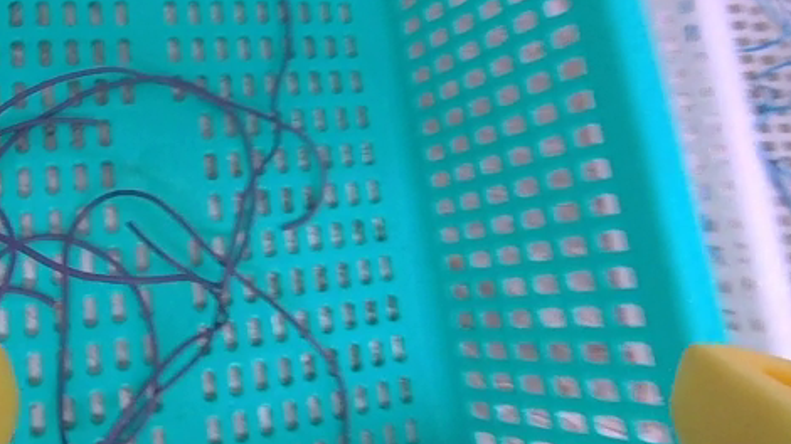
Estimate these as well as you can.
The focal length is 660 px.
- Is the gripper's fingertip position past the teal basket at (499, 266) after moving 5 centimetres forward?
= no
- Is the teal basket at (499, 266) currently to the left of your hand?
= no
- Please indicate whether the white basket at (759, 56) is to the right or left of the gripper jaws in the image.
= right
